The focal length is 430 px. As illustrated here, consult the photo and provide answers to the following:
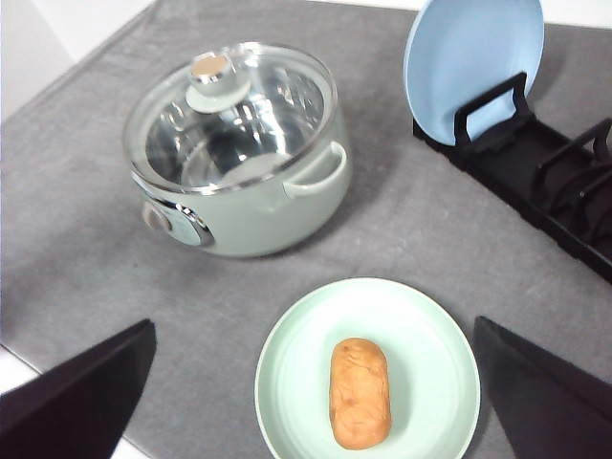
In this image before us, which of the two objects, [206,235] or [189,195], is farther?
[206,235]

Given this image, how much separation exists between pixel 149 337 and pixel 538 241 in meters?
0.450

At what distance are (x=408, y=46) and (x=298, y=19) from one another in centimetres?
43.3

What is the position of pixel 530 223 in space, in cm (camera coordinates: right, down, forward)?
(23.7, -0.6, 47.7)

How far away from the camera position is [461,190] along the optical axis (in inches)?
20.56

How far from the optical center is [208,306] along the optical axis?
49.2 centimetres

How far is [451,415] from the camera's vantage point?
0.377 metres

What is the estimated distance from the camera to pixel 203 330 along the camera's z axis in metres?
0.475

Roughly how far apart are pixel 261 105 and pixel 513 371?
51.2 centimetres

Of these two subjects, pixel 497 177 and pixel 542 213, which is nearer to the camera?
pixel 542 213

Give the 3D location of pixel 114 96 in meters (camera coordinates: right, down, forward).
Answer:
(-0.358, -0.237, 0.779)

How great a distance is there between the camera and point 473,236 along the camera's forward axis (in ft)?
1.584

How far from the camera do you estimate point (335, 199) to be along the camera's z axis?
47.3 cm

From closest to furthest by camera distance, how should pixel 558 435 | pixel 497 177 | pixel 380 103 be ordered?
1. pixel 558 435
2. pixel 497 177
3. pixel 380 103

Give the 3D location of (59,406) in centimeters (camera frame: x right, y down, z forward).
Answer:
(-4.6, 3.2, 7.8)

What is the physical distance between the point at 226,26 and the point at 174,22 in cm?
13.1

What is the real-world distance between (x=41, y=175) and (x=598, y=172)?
77.0cm

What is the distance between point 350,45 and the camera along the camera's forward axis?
74.1 cm

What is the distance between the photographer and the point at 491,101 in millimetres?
544

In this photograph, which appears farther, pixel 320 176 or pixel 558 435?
pixel 320 176

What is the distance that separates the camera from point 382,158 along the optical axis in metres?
0.576

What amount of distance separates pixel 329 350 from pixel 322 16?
2.108ft

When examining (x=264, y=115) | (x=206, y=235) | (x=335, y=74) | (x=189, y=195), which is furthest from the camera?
(x=335, y=74)
